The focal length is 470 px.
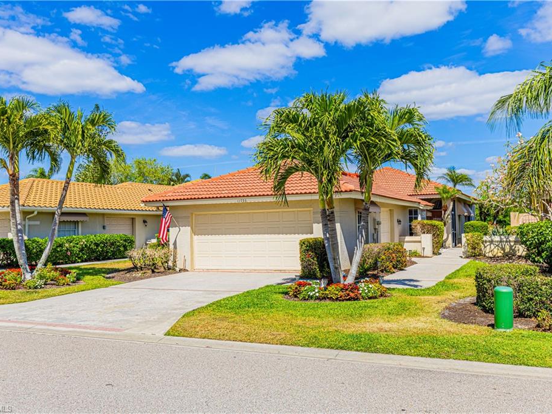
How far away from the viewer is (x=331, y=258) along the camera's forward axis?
11.3m

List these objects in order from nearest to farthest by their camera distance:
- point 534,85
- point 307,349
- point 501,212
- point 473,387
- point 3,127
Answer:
point 473,387 < point 307,349 < point 534,85 < point 3,127 < point 501,212

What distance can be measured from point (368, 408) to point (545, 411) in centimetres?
167

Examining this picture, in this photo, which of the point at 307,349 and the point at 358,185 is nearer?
the point at 307,349

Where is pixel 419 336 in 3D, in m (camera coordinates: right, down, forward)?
(2.20, 1.99, 7.15)

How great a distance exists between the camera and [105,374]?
5890mm

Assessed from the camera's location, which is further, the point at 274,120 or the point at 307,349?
the point at 274,120

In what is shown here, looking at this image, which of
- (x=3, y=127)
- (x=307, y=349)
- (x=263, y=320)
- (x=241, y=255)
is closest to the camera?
(x=307, y=349)

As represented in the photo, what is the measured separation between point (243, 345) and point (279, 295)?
407 centimetres

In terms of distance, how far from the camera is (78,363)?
635 cm

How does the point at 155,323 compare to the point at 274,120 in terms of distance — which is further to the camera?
the point at 274,120

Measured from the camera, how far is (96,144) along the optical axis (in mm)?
15747

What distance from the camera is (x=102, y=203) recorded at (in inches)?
993

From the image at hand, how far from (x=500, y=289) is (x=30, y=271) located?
13.7 metres

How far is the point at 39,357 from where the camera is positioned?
6.70 metres

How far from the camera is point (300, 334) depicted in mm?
7505

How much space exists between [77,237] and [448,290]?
17.1m

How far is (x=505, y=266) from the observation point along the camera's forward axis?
10021mm

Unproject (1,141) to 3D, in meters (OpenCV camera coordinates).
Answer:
(-8.26, -1.98, 14.13)

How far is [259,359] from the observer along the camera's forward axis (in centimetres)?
650

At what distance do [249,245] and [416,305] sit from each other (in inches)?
337

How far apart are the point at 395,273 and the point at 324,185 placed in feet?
21.3

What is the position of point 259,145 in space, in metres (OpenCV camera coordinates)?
(-0.38, -1.41, 10.78)
